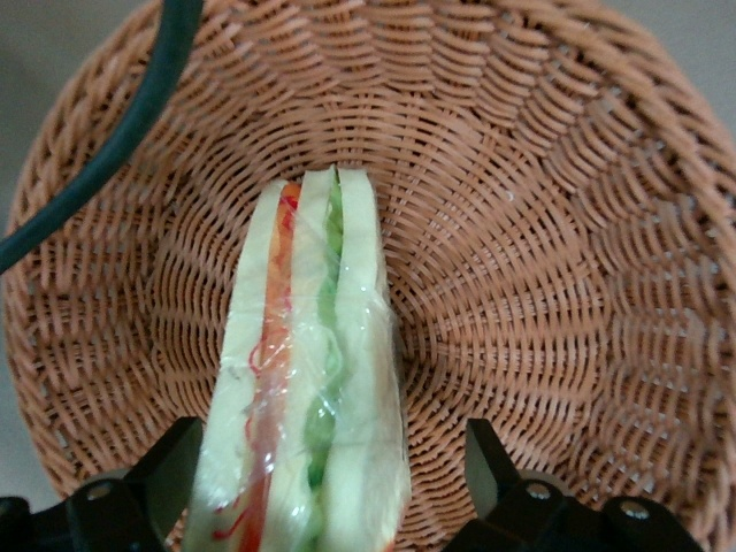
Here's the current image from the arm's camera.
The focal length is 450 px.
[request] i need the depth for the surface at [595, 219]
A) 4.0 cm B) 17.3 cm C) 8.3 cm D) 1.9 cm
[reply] B
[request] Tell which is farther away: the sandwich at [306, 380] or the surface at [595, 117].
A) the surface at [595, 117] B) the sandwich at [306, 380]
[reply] A
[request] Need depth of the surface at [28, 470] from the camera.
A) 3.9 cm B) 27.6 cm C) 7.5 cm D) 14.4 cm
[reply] B
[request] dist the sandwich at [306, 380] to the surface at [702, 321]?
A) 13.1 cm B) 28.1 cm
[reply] A
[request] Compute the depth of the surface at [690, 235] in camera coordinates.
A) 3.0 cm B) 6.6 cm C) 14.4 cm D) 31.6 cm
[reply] C
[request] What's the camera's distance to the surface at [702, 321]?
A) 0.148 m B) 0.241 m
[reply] A
